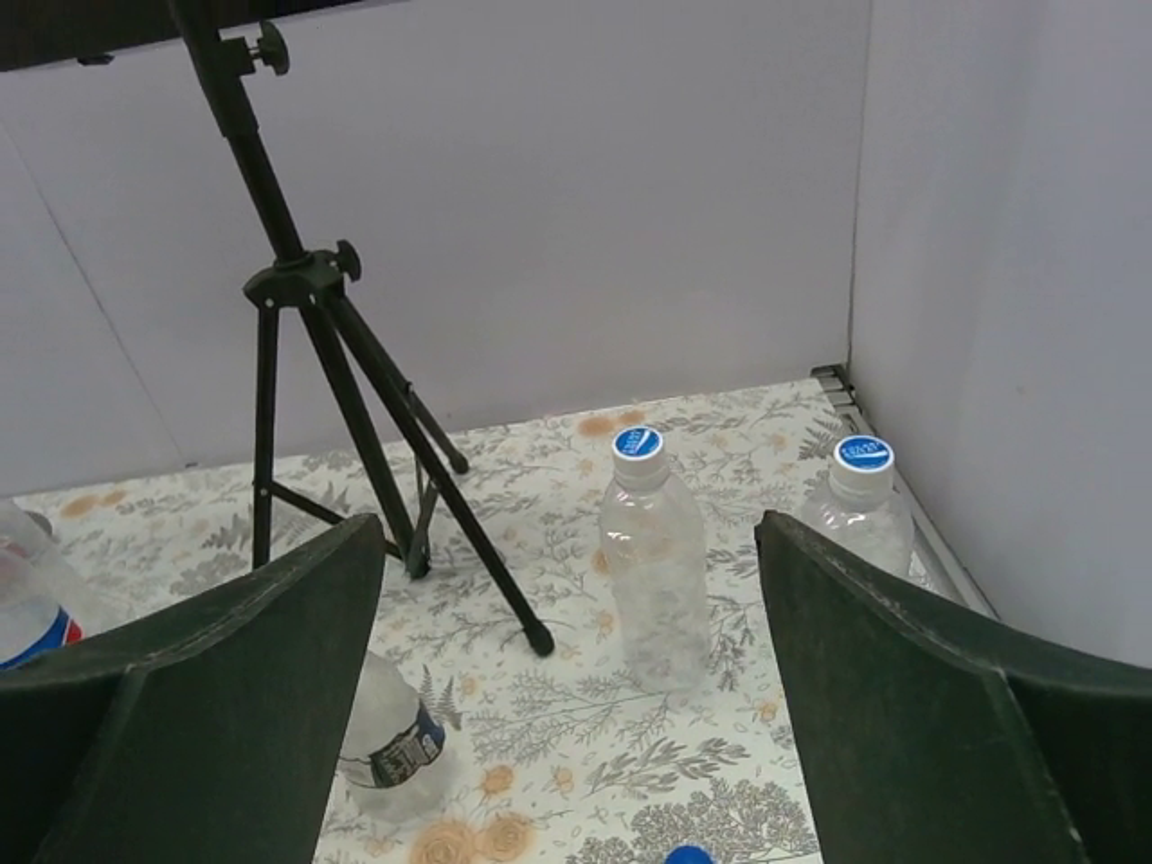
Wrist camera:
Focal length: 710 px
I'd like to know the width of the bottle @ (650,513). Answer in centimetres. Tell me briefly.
Around 5.8 cm across.
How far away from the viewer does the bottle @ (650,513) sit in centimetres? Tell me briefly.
Close to 40.2 cm.
